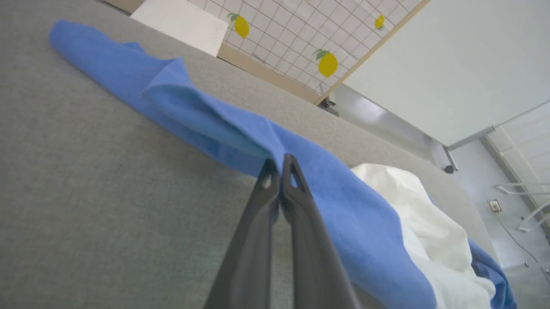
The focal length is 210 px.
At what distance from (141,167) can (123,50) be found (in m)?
0.109

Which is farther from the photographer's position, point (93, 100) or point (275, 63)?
point (275, 63)

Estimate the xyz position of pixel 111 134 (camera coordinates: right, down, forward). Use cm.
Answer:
(-12.0, -0.9, 15.5)

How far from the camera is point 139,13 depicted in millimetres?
533

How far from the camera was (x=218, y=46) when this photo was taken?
0.627 m

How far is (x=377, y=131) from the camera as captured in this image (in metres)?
1.185

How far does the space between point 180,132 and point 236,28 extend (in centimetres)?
66.2

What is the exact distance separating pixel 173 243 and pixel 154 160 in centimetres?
6.4

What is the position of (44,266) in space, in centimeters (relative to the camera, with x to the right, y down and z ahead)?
(-12.4, 6.6, 10.6)

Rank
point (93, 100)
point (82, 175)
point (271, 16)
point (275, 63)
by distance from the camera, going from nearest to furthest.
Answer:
1. point (82, 175)
2. point (93, 100)
3. point (271, 16)
4. point (275, 63)

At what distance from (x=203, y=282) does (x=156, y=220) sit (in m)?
0.052

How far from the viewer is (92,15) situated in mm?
210

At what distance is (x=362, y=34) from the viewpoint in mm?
699

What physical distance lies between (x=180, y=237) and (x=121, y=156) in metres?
0.073

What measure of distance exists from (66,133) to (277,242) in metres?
0.176

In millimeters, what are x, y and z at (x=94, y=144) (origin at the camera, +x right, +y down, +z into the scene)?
(-127, -1, 147)

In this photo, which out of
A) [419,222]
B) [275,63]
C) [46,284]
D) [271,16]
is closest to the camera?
[46,284]

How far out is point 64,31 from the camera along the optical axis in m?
0.168

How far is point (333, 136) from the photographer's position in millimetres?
318

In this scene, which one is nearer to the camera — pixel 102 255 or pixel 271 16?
pixel 102 255

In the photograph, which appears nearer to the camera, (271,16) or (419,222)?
(419,222)

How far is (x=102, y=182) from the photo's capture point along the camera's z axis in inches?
5.46

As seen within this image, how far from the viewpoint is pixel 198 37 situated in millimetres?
603
